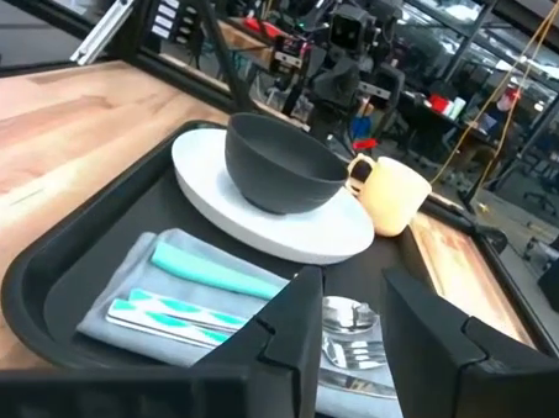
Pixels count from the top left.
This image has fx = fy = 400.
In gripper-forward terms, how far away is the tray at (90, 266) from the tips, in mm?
173 mm.

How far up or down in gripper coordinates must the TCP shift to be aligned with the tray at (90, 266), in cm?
Down by 8.3 cm.

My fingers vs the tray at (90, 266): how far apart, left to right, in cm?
Left by 18.5 cm.

